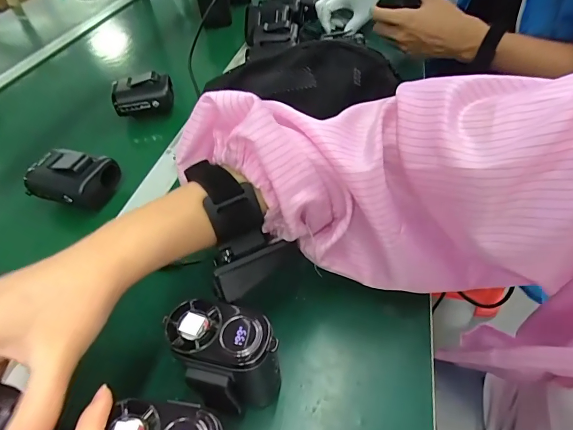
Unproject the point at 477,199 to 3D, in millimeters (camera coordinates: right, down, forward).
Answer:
(114, -9, 222)

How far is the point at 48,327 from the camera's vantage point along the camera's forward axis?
0.631ft

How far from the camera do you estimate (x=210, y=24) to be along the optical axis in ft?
2.657

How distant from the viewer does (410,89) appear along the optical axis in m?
0.261

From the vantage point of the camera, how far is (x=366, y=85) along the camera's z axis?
483mm

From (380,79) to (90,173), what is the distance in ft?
1.218

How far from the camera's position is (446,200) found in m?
0.242

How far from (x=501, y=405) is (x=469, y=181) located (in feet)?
0.862

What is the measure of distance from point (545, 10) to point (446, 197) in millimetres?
425

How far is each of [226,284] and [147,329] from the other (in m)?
0.142

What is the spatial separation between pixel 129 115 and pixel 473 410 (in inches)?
22.80

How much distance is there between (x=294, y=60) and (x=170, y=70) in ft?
2.934

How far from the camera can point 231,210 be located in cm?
24.4

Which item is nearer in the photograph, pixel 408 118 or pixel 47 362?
pixel 47 362

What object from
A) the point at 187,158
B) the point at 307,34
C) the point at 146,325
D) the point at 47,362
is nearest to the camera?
the point at 47,362

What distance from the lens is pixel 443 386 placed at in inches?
15.94

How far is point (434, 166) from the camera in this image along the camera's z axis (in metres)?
0.238

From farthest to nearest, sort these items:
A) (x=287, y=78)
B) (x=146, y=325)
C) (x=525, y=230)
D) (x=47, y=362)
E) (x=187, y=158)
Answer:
1. (x=287, y=78)
2. (x=146, y=325)
3. (x=187, y=158)
4. (x=525, y=230)
5. (x=47, y=362)

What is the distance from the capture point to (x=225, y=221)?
0.246m

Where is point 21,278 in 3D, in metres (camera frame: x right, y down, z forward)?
(-0.145, 0.035, 0.202)

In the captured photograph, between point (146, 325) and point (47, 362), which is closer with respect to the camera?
point (47, 362)

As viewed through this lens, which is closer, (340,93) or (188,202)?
(188,202)

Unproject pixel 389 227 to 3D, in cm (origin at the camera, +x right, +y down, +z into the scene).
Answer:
(7.2, 0.9, 25.7)
